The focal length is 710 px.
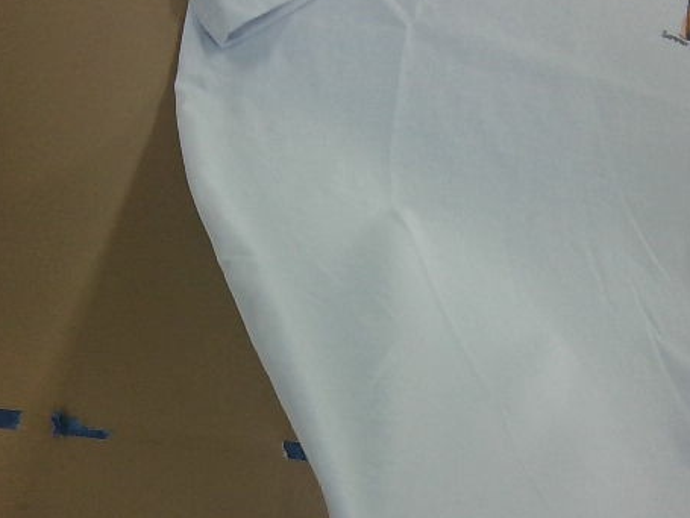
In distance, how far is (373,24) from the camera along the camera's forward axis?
0.440 m

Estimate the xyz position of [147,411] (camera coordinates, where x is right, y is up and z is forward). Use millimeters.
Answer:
(-109, -84, 383)

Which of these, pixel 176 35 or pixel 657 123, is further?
pixel 657 123

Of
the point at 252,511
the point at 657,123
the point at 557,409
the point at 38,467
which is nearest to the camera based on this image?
the point at 38,467

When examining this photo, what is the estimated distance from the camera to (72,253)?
379 millimetres

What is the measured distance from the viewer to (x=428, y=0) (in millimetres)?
455

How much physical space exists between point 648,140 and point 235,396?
0.341 m

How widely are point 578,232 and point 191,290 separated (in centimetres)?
25.6

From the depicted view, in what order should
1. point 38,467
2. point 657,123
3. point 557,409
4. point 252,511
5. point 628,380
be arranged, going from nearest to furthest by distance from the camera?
1. point 38,467
2. point 252,511
3. point 557,409
4. point 628,380
5. point 657,123

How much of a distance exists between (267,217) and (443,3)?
19.0 centimetres

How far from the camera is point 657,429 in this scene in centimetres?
45.9

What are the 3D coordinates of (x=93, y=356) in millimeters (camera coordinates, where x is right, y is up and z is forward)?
(-137, -53, 377)

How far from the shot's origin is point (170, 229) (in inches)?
15.55

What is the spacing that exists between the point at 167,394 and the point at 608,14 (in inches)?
15.41

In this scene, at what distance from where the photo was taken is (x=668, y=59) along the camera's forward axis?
1.709 ft

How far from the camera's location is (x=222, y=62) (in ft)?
1.334

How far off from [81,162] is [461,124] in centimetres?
23.2

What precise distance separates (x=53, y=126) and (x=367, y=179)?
0.179 metres

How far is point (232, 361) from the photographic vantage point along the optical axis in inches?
15.75

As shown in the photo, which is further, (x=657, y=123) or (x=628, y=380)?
(x=657, y=123)

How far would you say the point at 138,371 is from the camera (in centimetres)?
38.4

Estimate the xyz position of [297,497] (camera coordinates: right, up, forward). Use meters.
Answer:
(-0.027, -0.139, 0.406)

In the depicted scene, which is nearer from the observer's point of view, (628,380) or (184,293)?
(184,293)
